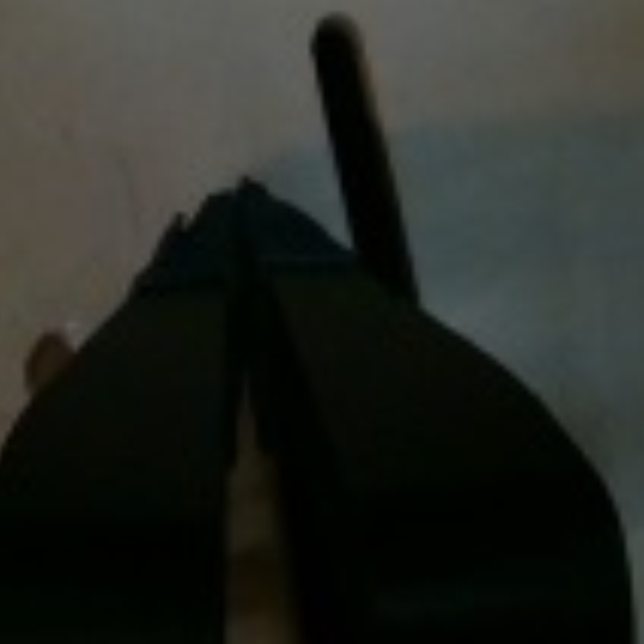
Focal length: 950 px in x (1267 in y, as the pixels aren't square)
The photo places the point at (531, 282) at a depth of 5.5 inches.
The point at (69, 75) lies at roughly 5.1 inches from the camera.
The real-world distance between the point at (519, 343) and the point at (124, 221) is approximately 2.3 inches.
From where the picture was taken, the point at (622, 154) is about 5.5 inches away.
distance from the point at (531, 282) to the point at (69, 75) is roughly 2.7 inches
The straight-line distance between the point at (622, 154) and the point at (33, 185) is 3.3 inches.
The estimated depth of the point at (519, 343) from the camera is 5.5 inches.
